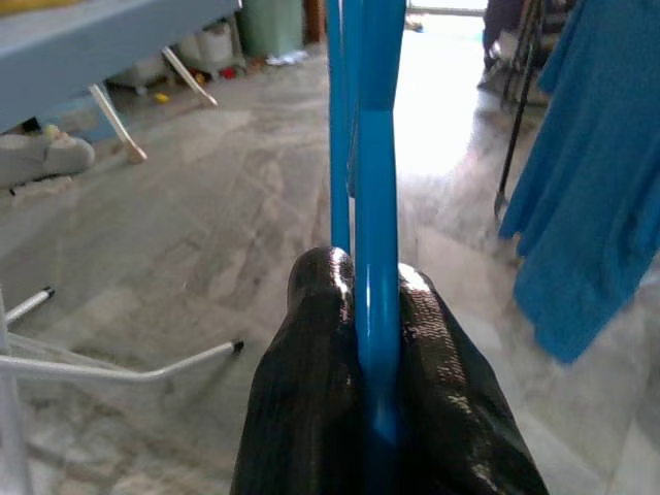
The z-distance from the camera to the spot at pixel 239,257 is 45 inches.
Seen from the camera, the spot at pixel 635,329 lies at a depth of 37 inches.
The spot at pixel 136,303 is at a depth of 40 inches.
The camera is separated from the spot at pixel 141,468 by 30 inches.
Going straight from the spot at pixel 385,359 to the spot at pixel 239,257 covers 43 inches.
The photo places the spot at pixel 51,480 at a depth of 30 inches.
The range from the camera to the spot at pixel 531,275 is 35 inches.
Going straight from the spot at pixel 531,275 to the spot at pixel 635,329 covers 12 inches.
